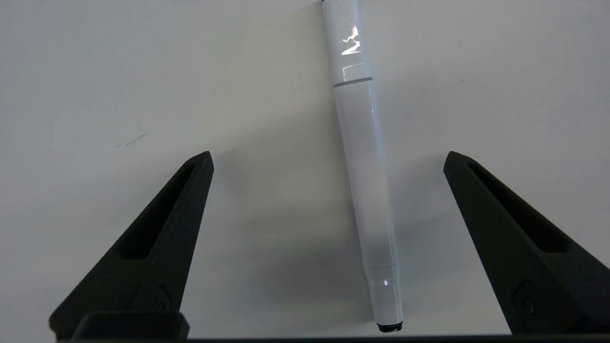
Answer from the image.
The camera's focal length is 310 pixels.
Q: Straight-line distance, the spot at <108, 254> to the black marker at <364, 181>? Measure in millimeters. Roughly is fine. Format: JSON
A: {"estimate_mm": 98}
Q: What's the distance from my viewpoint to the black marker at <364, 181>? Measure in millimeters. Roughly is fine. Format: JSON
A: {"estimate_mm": 137}
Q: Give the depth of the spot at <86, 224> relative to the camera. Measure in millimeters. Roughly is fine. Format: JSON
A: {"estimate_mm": 158}
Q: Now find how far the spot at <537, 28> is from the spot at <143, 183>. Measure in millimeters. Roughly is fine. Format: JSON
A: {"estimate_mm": 190}
